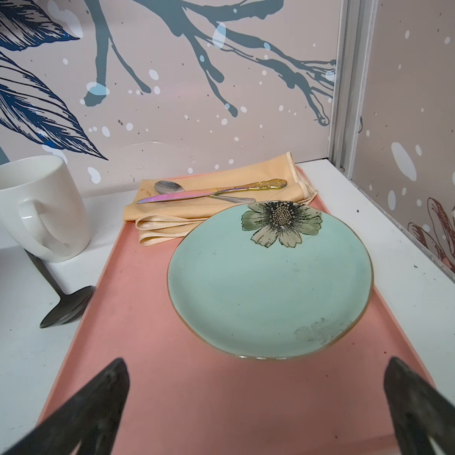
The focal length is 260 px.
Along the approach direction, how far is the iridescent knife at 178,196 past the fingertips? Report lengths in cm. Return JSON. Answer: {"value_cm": 30.4}
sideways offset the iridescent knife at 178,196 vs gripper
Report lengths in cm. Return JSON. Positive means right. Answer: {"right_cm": -12.3}
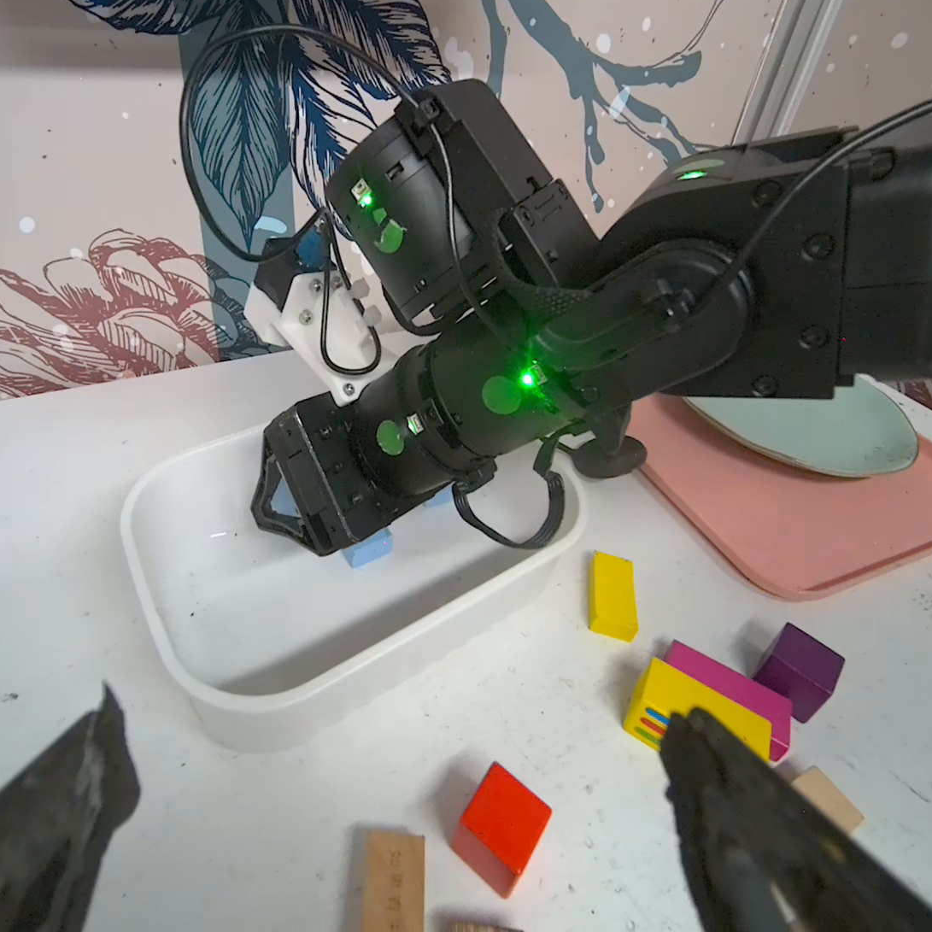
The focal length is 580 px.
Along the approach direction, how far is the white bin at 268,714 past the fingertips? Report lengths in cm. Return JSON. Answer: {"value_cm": 9.6}
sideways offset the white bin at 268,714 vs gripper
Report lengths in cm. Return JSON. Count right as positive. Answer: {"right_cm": -5.0}
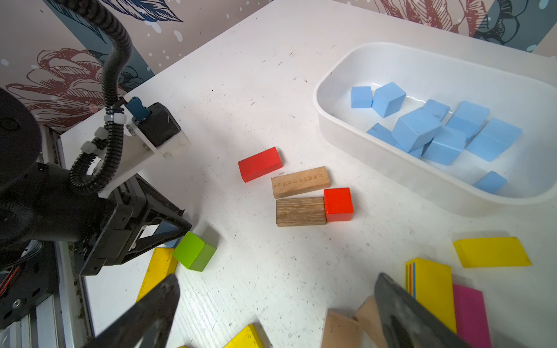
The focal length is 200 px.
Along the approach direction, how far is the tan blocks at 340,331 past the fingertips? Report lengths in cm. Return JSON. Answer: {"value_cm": 3.0}
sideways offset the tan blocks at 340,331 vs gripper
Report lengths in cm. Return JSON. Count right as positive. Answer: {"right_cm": 5.3}
